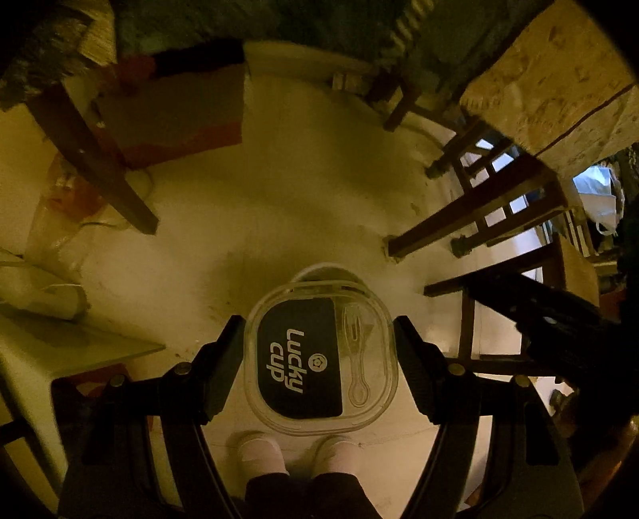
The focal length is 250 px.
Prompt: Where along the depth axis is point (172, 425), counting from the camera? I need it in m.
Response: It's 0.048 metres away.

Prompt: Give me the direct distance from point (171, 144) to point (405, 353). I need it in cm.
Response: Roughly 71.3 centimetres.

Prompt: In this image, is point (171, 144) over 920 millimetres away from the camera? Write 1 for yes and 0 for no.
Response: 0

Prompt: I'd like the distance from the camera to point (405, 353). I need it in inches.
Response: Close to 3.8 inches.

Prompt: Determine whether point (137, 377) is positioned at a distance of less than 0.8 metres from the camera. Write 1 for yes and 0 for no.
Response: 1

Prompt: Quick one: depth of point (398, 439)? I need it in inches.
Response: It's 21.4 inches away.

